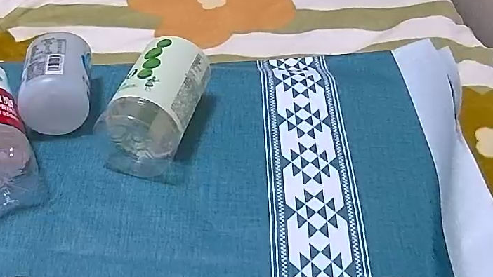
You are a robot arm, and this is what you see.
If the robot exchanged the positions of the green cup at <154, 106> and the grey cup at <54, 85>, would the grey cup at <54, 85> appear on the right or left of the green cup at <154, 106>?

right

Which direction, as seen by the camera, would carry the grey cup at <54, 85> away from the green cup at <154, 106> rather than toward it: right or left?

left

